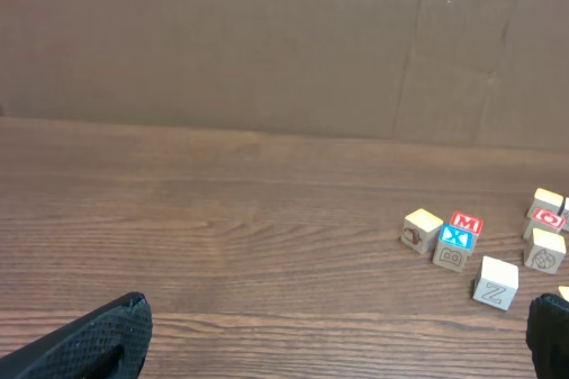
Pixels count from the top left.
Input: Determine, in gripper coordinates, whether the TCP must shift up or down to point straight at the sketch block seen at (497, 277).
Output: down
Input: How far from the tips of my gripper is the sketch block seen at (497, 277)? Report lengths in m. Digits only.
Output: 0.268
